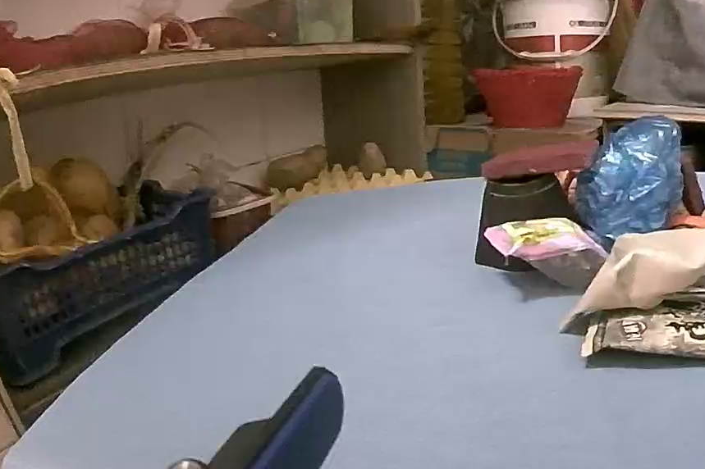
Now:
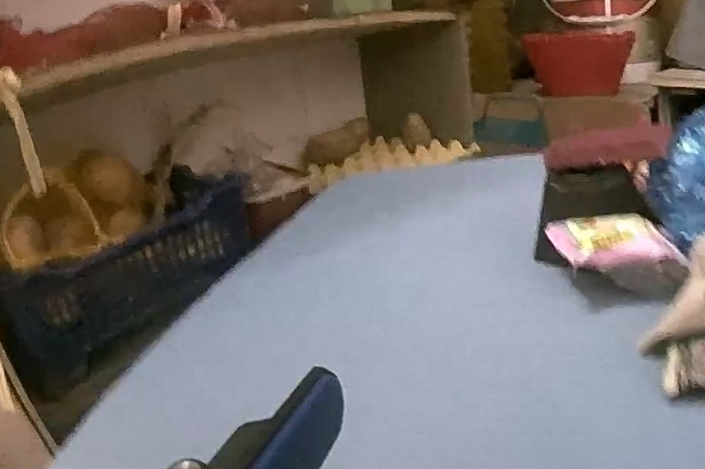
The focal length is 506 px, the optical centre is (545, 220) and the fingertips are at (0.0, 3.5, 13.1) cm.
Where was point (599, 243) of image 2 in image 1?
[529, 239]
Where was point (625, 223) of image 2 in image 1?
[554, 224]
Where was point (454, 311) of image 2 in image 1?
[398, 302]
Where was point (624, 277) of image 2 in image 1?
[552, 270]
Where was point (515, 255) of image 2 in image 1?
[458, 258]
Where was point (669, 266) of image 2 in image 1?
[591, 260]
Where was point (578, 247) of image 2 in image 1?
[511, 243]
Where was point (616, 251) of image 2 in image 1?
[544, 245]
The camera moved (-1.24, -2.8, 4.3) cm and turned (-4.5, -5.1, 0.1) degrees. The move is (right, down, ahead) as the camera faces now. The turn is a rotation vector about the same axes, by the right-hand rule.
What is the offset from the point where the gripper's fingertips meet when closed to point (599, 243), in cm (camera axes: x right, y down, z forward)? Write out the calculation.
Match in image 1: (529, 239)
Lens distortion: small
With the camera's turn undone = (529, 239) rotated by (4.5, 5.1, -0.1) degrees = (574, 199)
Parallax in y = 199 - 243 = -44 px
Pixels from centre = 199 - 220 = -21 px
Depth = (focal length * move down - pixels from centre * move ahead) / parallax = (506 * (-2.8) - (-21) * 4.3) / (-44) = (-1416.8 - (-90.3)) / (-44) = -1326.5 / (-44) = 30.1 cm
Right of the camera = (x - centre x) * depth / focal length = (599 - 545) * 30.1 / 506 = 3.2 cm
Down from the camera = (y - centre y) * depth / focal length = (243 - 220) * 30.1 / 506 = 1.4 cm
Offset = (right, down, depth) - fingertips = (3.2, 1.4, 30.1) - (0.0, 3.5, 13.1) = (3.2, -2.1, 17.0) cm
Is that point where the fingertips would close? no
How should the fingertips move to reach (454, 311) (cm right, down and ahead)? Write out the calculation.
Match in image 1: (398, 302)
Lens distortion: small
With the camera's turn undone = (398, 302) rotated by (4.5, 5.1, -0.1) degrees = (447, 261)
Parallax in y = 261 - 311 = -50 px
Pixels from centre = 261 - 220 = 41 px
Depth = (focal length * move down - pixels from centre * move ahead) / parallax = (506 * (-2.8) - 41 * 4.3) / (-50) = (-1416.8 - 176.3) / (-50) = -1593.1 / (-50) = 31.9 cm
Right of the camera: about -5.9 cm
Down from the camera: about 5.9 cm
Offset = (right, down, depth) - fingertips = (-5.9, 5.9, 31.9) - (0.0, 3.5, 13.1) = (-5.9, 2.4, 18.8) cm
Is that point where the fingertips would close? no
